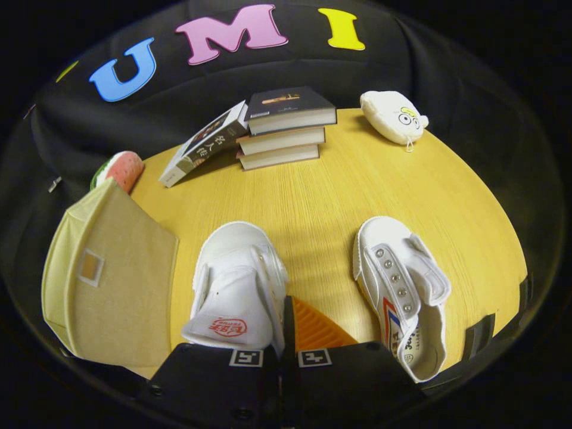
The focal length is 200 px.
Looking at this photo, what's the depth of the spot at pixel <191, 174> in centimetres? Just the number. Answer: 44.3
Does the camera see the spot at pixel <429, 179> from a shorter distance than the spot at pixel <341, 351>? Answer: no
What's the extra depth of the spot at pixel <376, 175> beyond the spot at pixel <369, 277> in centimetres? Just the number. Answer: 15.5
closer one? the spot at pixel <229, 137> / the spot at pixel <321, 353> Answer: spot at pixel <321, 353>
How far does the wooden table near <311, 203> lie from the point of view of this shot in centimetres? Just the number. Answer: 31.4
Work out how far the wooden table near <311, 203> is from the spot at pixel <321, 353>. Measure in centimetres. Just the number. Answer: 26.9
So how far is the spot at pixel <341, 351> from the spot at pixel <191, 174> in centimetres? Just the number. Answer: 49.9
